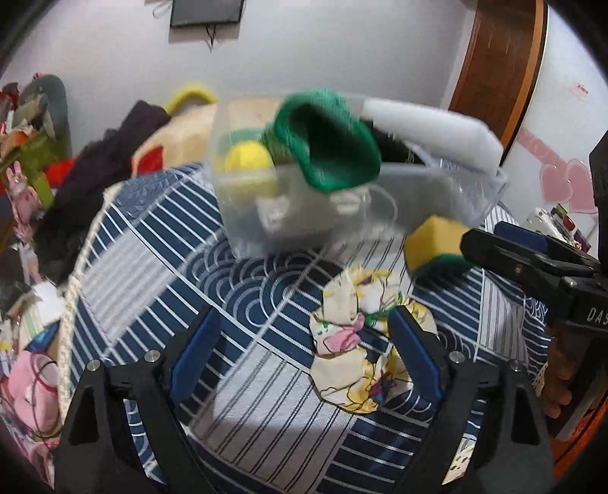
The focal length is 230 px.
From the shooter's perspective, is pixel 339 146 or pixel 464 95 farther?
pixel 464 95

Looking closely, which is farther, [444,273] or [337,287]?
[444,273]

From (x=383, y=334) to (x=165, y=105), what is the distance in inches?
61.62

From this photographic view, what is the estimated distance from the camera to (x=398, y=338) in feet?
0.317

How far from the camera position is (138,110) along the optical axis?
533 mm

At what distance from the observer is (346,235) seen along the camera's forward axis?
170 mm

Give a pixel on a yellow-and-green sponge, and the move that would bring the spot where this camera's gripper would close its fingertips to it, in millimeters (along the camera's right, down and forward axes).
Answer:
[433, 247], offset (86, -34, 9)

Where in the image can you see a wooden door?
[494, 68]

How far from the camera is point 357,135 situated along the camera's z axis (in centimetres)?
9.3

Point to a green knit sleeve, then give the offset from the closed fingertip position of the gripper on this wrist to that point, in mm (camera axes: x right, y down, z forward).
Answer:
[327,148], offset (11, -81, -27)

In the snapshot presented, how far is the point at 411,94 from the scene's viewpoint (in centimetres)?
152.6

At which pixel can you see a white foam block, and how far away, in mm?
(429,129), 135 mm

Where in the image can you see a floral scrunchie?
(361,334)

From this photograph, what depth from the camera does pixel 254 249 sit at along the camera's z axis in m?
0.156

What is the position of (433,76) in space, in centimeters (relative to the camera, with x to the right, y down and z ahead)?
(113.3, -148.1, 141.3)

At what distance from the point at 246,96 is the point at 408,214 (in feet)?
0.632

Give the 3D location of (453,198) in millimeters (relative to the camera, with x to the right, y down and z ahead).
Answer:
(121, -38, 159)

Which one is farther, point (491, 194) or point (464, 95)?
point (464, 95)

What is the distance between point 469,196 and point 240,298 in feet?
0.647

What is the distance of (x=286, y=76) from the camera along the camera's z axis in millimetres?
1198

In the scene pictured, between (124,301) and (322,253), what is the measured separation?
15.1cm

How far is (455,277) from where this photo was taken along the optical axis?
0.563 feet

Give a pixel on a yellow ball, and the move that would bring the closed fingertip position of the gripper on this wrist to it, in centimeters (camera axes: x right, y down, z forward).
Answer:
(247,162), offset (-3.6, -8.7, 0.7)
